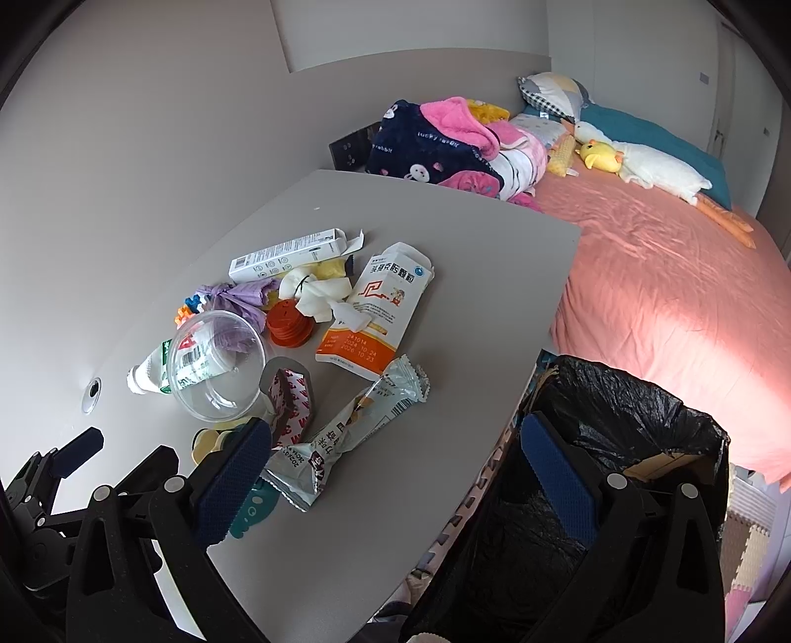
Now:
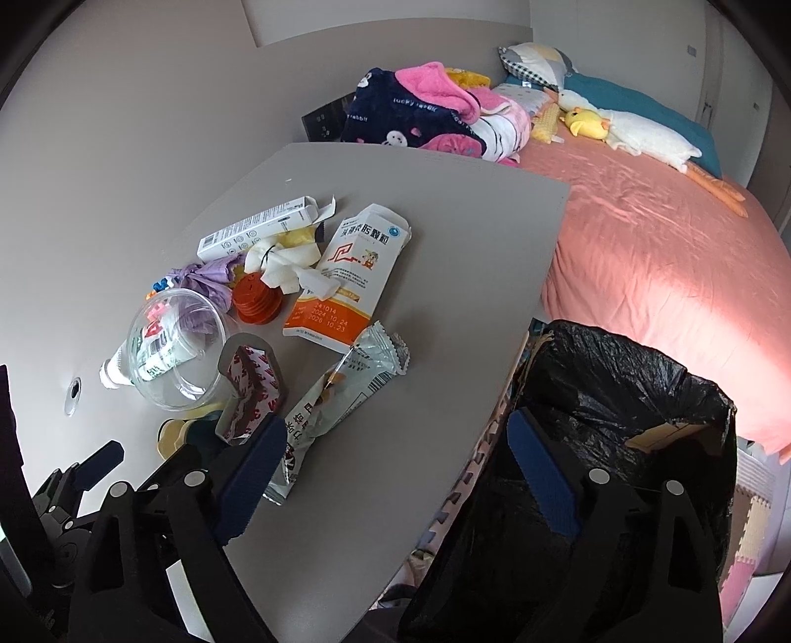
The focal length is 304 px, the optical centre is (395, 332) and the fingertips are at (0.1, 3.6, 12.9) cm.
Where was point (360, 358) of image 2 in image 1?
[387, 386]
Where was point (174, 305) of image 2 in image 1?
[209, 323]
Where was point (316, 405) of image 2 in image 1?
[347, 424]
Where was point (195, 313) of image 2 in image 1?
[230, 333]
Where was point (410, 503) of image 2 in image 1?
[421, 516]
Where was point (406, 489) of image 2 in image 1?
[419, 503]
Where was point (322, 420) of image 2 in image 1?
[349, 438]
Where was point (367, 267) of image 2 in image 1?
[394, 303]
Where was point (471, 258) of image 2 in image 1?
[487, 299]
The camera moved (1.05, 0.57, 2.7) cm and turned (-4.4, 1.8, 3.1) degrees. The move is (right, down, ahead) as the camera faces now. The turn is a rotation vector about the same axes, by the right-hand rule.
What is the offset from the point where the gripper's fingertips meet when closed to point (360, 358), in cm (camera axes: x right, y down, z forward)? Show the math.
Same point in image 1: (387, 386)
Lens distortion: small
With the camera's turn undone = (387, 386) rotated by (4.4, -1.8, -3.1) degrees = (380, 363)
Parallax in x = 380 - 360 = 20 px
Pixels from centre = 380 - 395 = -15 px
Depth = (focal length * move right - pixels from centre * move ahead) / parallax = (304 * 1.05 - (-15) * 2.7) / 20 = (319.2 - (-40.5)) / 20 = 359.7 / 20 = 18.0 cm
Right of the camera = (x - centre x) * depth / focal length = (360 - 395) * 18.0 / 304 = -2.1 cm
Down from the camera = (y - centre y) * depth / focal length = (358 - 332) * 18.0 / 304 = 1.5 cm
Offset = (right, down, depth) - fingertips = (-2.1, 1.5, 18.0) - (0.1, 3.6, 12.9) = (-2.2, -2.1, 5.1) cm
Between the fingers? no
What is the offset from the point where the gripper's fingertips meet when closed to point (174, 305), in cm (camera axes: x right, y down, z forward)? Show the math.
Same point in image 1: (209, 323)
Lens distortion: too large to triangulate
Depth: about 22.1 cm
Right of the camera: about -20.1 cm
Down from the camera: about -2.5 cm
Offset = (right, down, depth) - fingertips = (-20.1, -2.5, 22.1) - (0.1, 3.6, 12.9) = (-20.2, -6.1, 9.2) cm
Between the fingers? no
